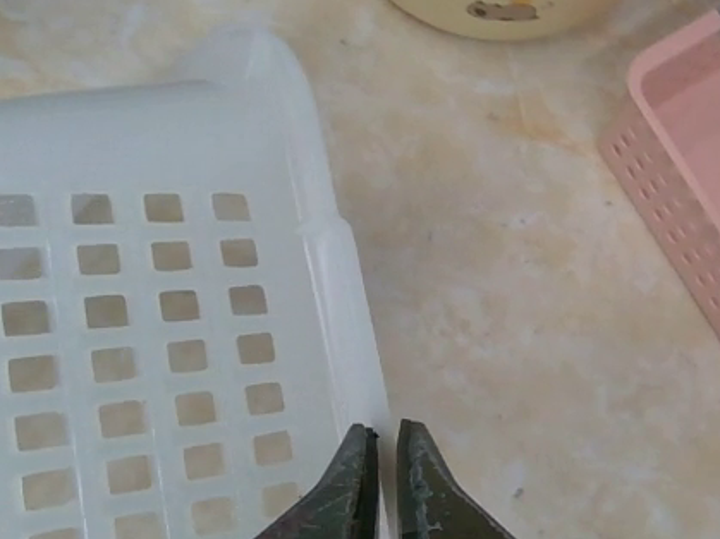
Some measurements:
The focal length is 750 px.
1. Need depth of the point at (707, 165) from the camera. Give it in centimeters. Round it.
45 cm
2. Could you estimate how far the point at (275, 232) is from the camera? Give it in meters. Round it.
0.17 m
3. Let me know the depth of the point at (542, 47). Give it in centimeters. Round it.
46 cm
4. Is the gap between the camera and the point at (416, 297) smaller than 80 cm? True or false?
true
